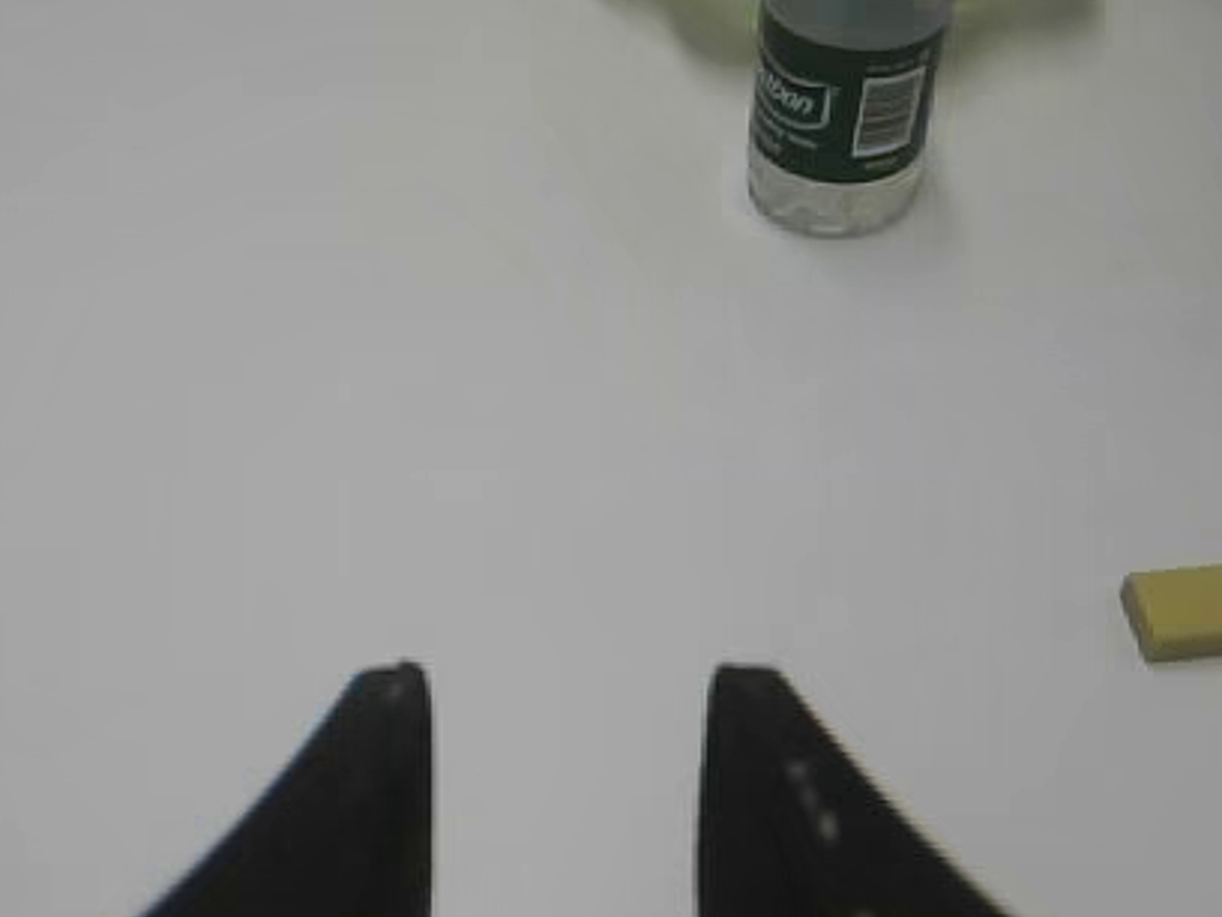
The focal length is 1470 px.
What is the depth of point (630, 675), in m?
0.388
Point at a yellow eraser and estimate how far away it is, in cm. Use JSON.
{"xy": [1193, 612], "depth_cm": 38.5}
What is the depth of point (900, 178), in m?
0.481
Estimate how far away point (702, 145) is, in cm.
52.7
